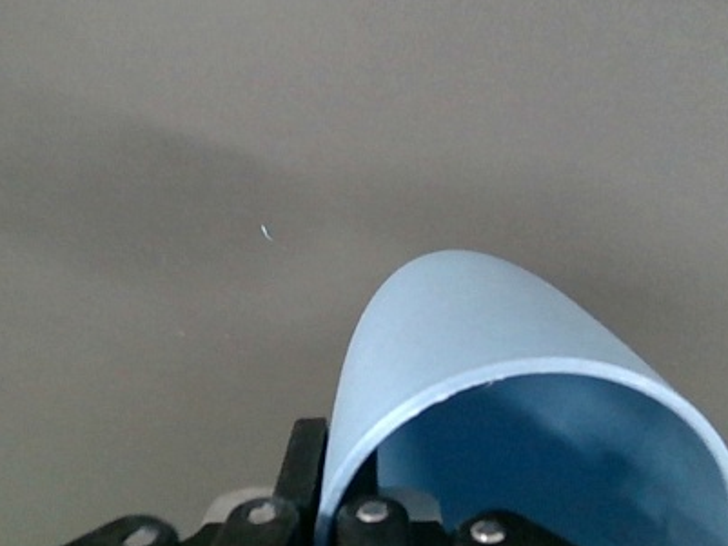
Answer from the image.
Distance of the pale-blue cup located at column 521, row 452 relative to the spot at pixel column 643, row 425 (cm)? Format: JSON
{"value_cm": 4.5}
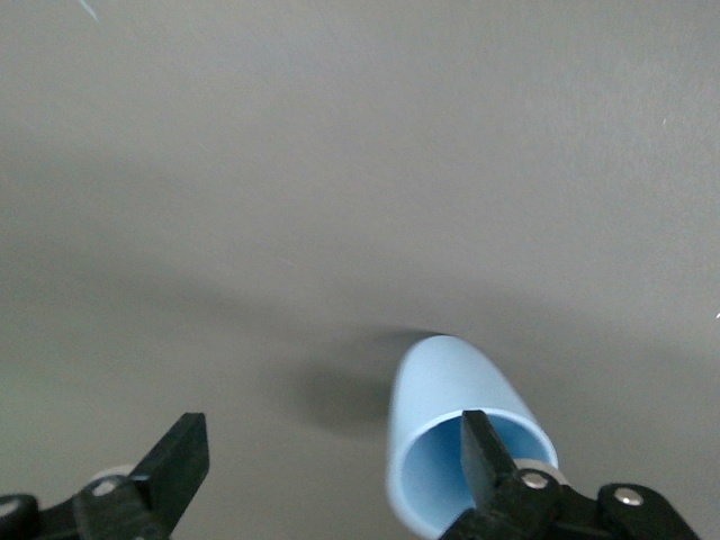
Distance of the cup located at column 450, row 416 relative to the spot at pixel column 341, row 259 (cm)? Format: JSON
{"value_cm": 12.7}
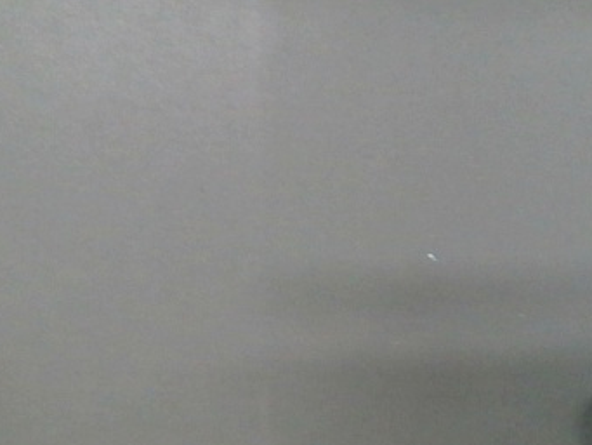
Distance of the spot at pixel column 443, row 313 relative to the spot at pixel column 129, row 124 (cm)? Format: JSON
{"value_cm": 29.3}
